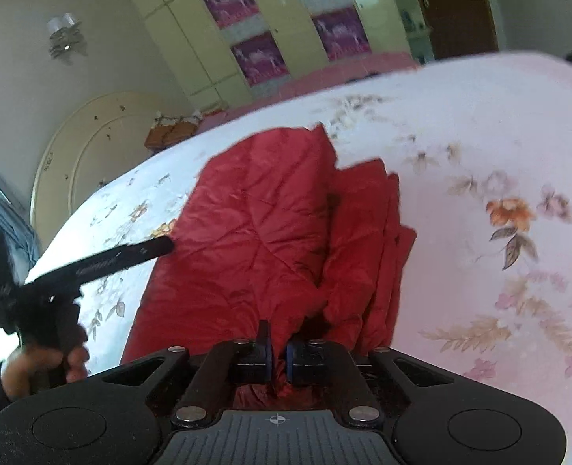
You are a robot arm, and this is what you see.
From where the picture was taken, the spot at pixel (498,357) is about 16.5 centimetres away.
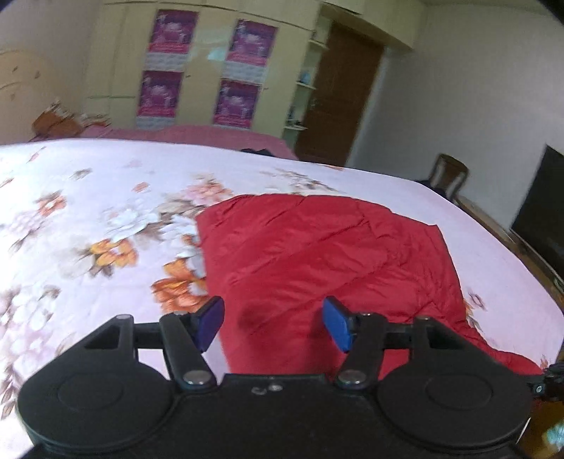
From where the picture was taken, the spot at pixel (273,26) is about 182.4 centimetres away.
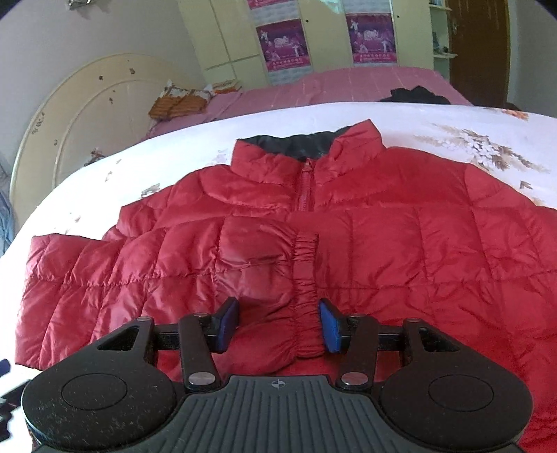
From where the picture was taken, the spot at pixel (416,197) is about 20.6 centimetres away.
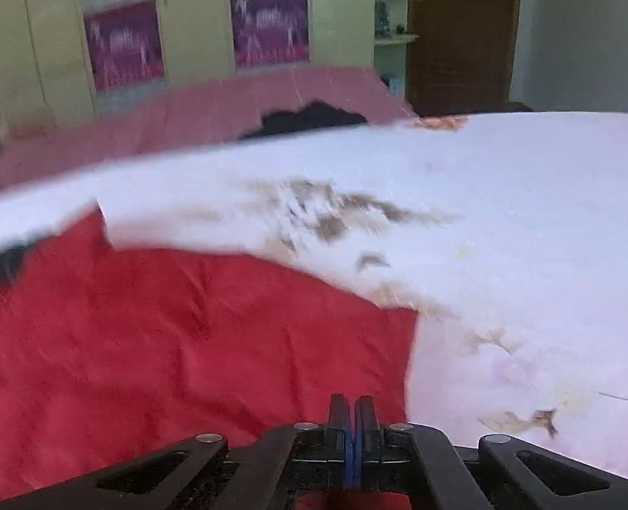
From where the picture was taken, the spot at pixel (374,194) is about 36.4 centimetres away.
